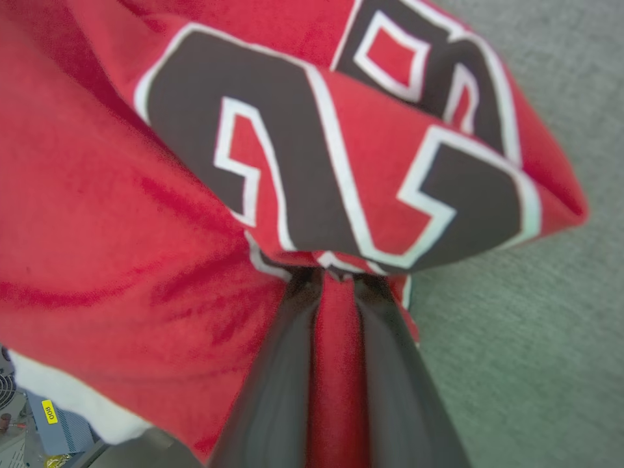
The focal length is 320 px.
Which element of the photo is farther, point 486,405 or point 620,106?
point 486,405

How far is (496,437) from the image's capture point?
8.9cm

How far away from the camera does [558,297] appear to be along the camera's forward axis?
0.077 m

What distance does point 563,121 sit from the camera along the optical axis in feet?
0.229

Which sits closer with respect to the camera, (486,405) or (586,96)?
(586,96)

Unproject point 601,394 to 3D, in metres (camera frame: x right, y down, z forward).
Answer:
(0.077, 0.043, 0.078)

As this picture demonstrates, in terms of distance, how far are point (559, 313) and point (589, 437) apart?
0.126ft

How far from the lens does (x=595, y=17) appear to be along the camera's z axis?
0.065 m

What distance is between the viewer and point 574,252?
74mm

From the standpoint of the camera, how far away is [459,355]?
0.088 m

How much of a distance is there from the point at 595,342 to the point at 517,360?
0.020m

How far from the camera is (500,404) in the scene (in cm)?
8.7

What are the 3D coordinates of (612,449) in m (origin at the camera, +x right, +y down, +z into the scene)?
(0.083, 0.060, 0.079)

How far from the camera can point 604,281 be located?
73mm

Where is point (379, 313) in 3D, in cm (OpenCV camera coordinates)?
(1.5, 1.8, 7.1)

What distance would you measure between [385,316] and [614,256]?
59 mm

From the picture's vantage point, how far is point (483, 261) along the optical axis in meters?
0.081

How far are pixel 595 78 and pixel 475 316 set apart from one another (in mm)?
64
